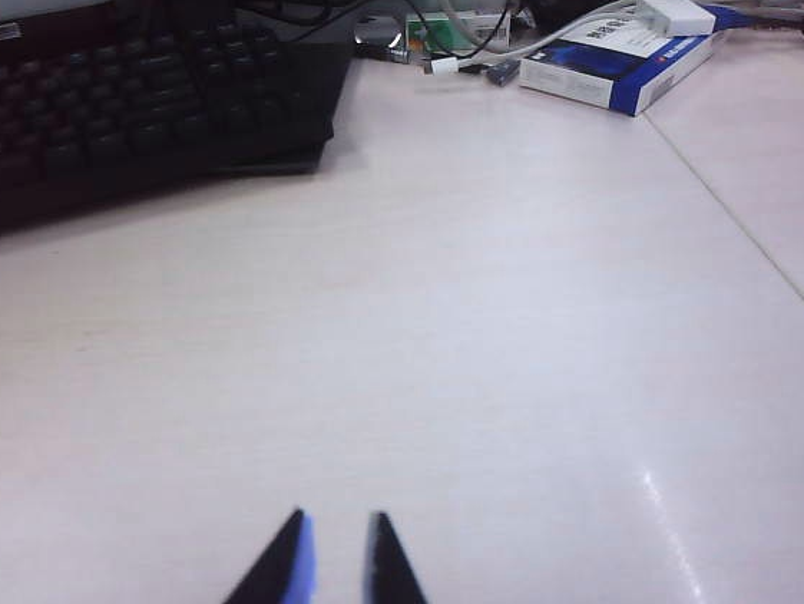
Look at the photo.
Give the lateral move that would center the gripper on the black keyboard at pixel (121, 104). 16.7 cm left or so.
How far in front of the tool tip does the black keyboard at pixel (121, 104) sit along the tool axis, ignoring sideways offset? Close to 33.2 cm.
